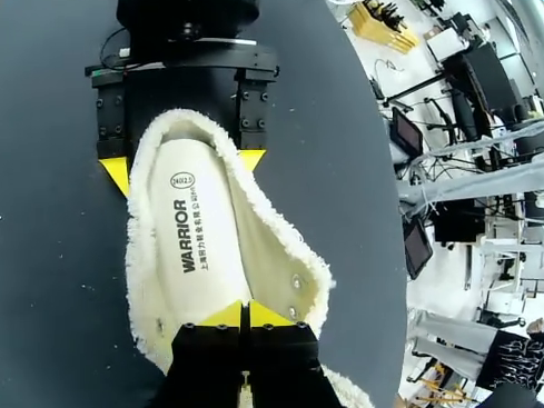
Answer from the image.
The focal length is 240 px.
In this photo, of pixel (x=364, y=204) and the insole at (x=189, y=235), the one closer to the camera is the insole at (x=189, y=235).
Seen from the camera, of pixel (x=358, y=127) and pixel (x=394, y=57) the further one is pixel (x=394, y=57).
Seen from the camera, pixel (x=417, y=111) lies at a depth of 1.817 m.
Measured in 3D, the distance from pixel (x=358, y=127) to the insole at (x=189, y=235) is 0.234 m.
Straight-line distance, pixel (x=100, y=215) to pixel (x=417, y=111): 2.446 m.
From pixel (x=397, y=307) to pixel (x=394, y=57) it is 2.503 m.
